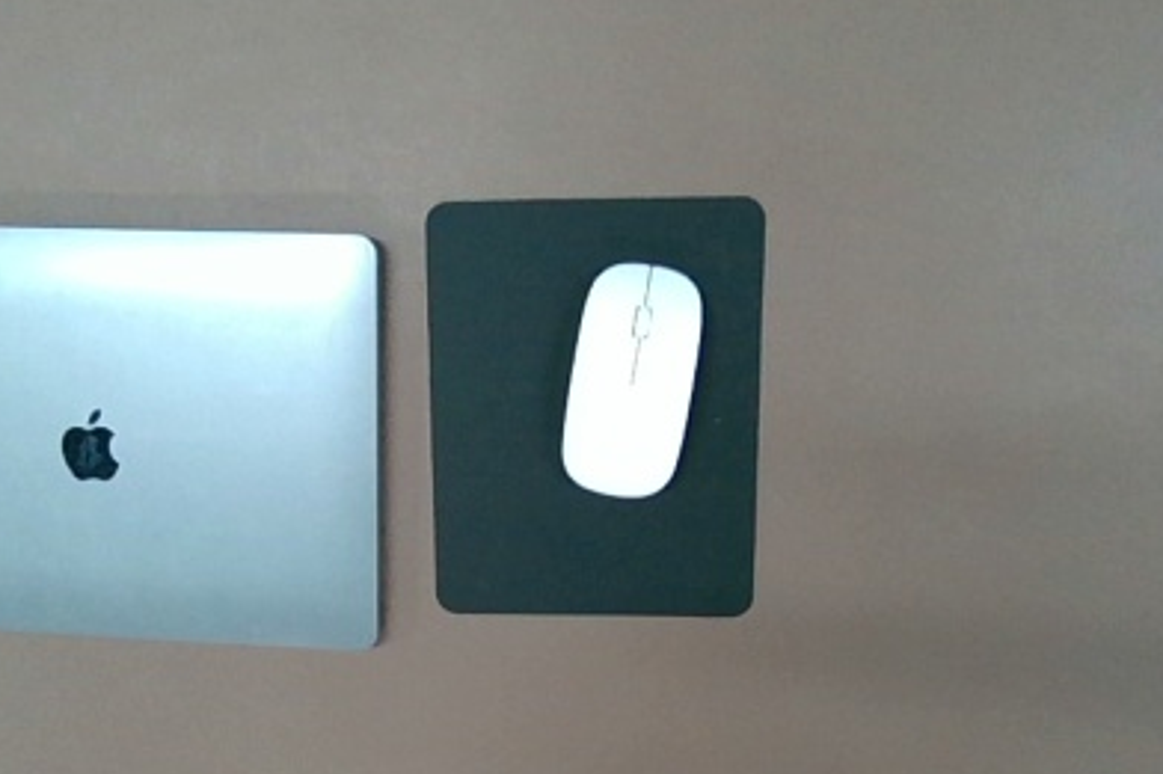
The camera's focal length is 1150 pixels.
If you reflected this image in a mirror held along its side edge, would the reflection show the white mouse seen at column 636, row 345 to the left or right of the silver laptop seen at column 84, row 431? left
Interpolating halfway from the white mouse seen at column 636, row 345 toward the silver laptop seen at column 84, row 431, is the new point to the right or left of where you started? left
Suppose the length of the white mouse seen at column 636, row 345 minus the length of the silver laptop seen at column 84, row 431 came out below zero. Must something have gone wrong? no
Scanned at equal distance, which of the silver laptop seen at column 84, row 431 or the white mouse seen at column 636, row 345 would fill more pixels of a time-of-flight sensor's image? the silver laptop
